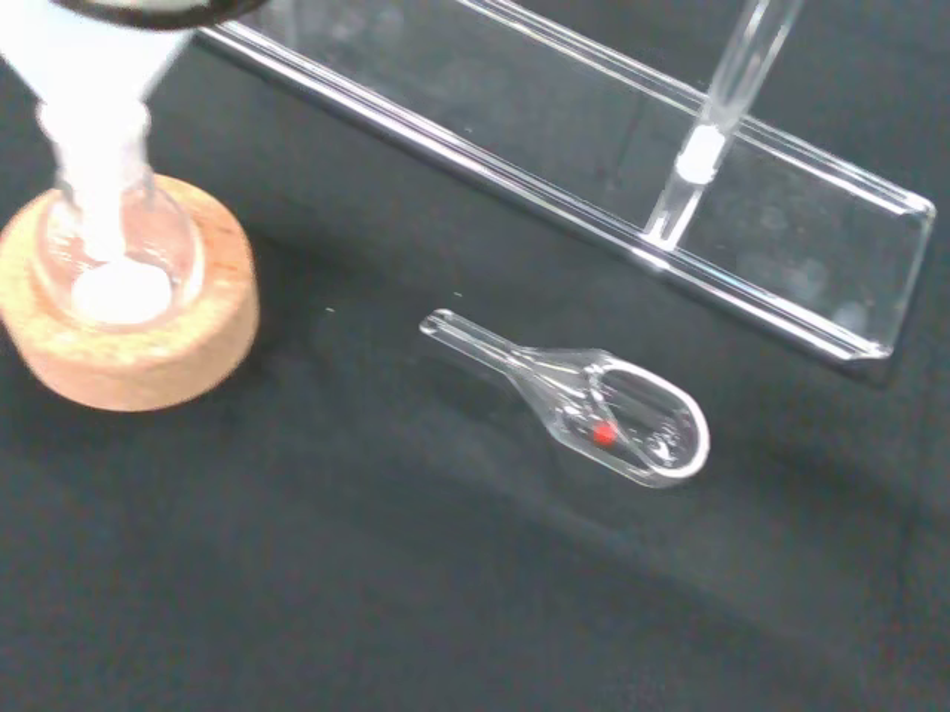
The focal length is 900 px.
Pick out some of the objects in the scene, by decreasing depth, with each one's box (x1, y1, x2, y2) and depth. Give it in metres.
1. clear acrylic stand: [206, 0, 935, 362]; 0.388 m
2. clear glass flask: [420, 309, 710, 488]; 0.313 m
3. clear glass flask: [34, 101, 205, 329]; 0.280 m
4. white funnel: [0, 0, 193, 107]; 0.216 m

